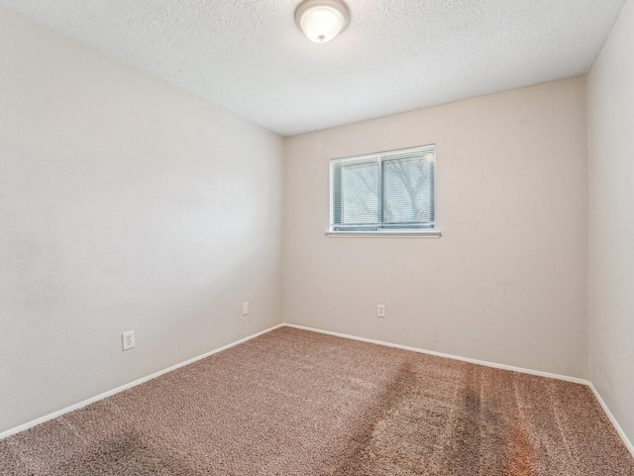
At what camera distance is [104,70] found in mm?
2064

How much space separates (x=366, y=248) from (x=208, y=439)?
2138 mm

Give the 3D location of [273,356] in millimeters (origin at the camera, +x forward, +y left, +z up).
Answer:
(2789, 390, -1070)

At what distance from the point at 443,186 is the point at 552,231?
891 millimetres

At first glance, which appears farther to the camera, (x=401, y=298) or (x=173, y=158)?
(x=401, y=298)

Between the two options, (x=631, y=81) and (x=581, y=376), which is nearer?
(x=631, y=81)

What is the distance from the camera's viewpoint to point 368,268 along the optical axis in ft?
10.5

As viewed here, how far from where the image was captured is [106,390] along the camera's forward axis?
2.08 m

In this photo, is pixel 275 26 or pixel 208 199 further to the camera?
pixel 208 199

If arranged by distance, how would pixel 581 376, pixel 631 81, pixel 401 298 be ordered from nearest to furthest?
1. pixel 631 81
2. pixel 581 376
3. pixel 401 298

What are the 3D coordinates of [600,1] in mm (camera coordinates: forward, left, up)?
(1592, -1465, 1219)

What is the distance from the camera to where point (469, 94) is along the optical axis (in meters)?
2.61

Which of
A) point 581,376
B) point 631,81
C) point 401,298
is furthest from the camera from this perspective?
point 401,298

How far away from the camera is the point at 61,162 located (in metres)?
1.87

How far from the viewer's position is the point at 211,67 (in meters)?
2.24

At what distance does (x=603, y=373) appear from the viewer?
1966mm

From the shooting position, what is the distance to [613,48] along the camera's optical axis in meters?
1.80

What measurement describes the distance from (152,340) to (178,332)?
0.75ft

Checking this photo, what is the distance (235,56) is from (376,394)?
2.50 m

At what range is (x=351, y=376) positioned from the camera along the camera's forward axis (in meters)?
2.39

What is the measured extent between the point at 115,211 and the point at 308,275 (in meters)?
2.04

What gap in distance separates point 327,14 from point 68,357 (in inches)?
98.5

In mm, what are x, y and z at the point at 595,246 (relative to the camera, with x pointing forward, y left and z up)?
(2125, -1921, -58)
